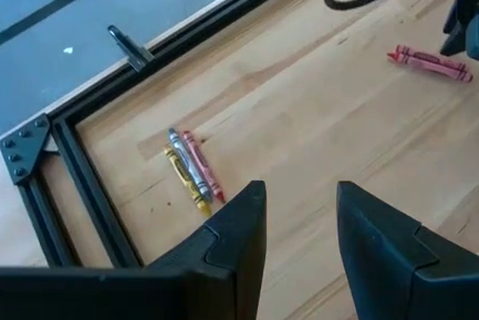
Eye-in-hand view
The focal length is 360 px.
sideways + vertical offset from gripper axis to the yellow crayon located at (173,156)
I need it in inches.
The sideways and vertical offset from the gripper's axis to the yellow crayon located at (173,156) is 4.6 in to the left and 3.8 in down.

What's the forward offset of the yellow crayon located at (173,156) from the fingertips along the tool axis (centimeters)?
25.9 cm in the pointing direction.

